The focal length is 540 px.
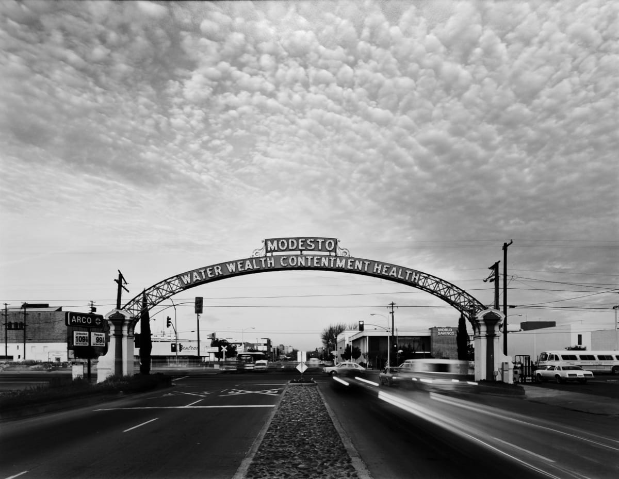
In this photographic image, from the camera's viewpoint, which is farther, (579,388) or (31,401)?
(579,388)

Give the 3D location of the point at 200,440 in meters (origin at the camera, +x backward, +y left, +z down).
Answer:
(-12.61, 2.53, 4.67)

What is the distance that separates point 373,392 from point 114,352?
15.9m

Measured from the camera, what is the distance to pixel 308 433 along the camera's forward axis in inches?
511

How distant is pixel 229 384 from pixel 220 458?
2924 centimetres

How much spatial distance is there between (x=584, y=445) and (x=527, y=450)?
6.37 feet

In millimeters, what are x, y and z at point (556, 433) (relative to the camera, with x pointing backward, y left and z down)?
(-13734, -6246, 4908)

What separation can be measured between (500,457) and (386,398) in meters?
14.9

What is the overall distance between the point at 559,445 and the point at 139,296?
2899 centimetres

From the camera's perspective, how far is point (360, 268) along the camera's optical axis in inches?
1432

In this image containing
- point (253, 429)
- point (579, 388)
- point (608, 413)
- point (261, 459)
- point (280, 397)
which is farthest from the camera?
point (579, 388)

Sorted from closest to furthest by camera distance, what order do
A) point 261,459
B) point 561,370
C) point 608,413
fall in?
1. point 261,459
2. point 608,413
3. point 561,370

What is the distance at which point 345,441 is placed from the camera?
11812 millimetres

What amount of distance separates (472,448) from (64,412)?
1539 centimetres

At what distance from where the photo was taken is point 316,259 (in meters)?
36.8

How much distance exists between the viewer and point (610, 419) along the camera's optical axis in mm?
18156

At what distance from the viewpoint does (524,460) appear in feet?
32.7

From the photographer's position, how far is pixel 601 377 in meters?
52.0

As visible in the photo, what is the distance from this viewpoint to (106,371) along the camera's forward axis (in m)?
32.6

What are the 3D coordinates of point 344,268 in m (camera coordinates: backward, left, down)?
(-36.69, -2.39, 1.95)

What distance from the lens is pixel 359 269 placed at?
36375 mm

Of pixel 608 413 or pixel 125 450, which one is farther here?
pixel 608 413

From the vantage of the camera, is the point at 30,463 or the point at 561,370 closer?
the point at 30,463
